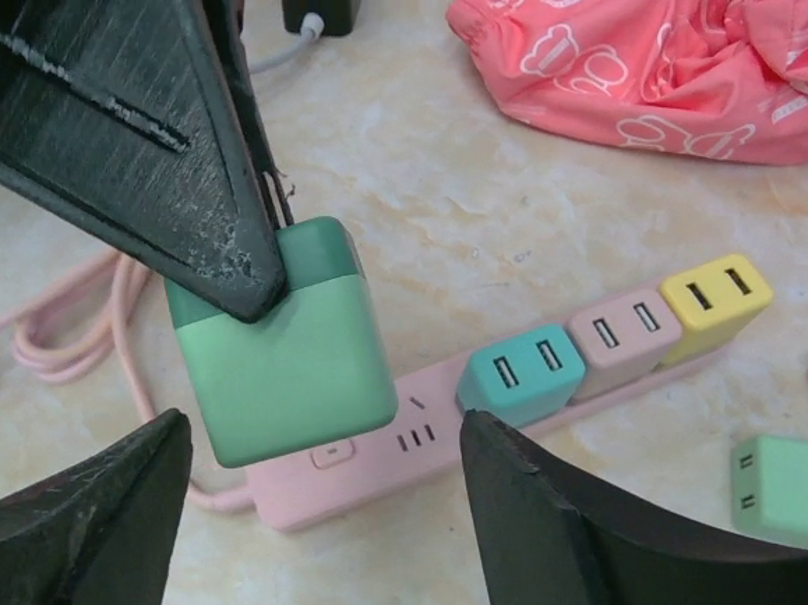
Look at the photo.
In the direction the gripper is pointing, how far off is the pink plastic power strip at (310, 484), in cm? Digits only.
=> 3.7
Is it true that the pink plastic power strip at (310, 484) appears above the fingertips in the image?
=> no
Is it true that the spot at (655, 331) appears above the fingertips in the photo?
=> yes
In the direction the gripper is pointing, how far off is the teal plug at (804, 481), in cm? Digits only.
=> 3.2
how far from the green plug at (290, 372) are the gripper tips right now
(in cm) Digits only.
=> 3.1
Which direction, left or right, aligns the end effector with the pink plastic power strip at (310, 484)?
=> left
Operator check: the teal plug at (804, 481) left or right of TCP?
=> right
